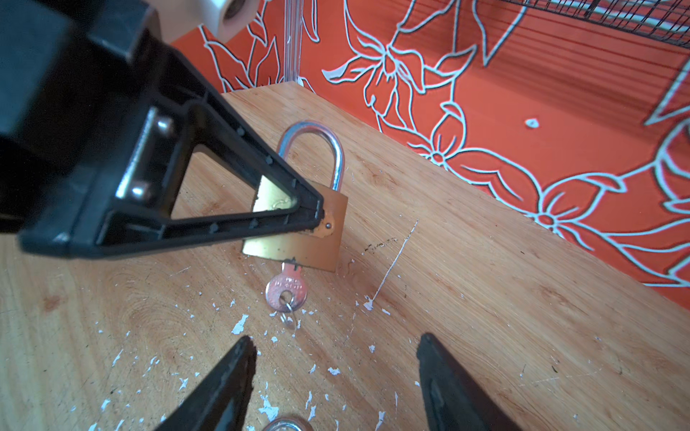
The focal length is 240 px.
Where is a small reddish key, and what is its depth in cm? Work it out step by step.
Position in the image: (286, 288)
Edge pixels: (266, 285), (306, 290)
Span in pixels = √((306 − 266)² + (290 − 285)²) = 40 px
Physical span ≈ 1.9 cm
Distance = focal length × physical span / span in pixels = 240 × 1.9 / 40 = 11.4 cm
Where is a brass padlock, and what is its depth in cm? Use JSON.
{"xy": [307, 247], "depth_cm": 11.6}
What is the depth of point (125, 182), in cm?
7.1
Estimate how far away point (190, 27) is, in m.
0.118
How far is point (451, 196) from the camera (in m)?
0.463
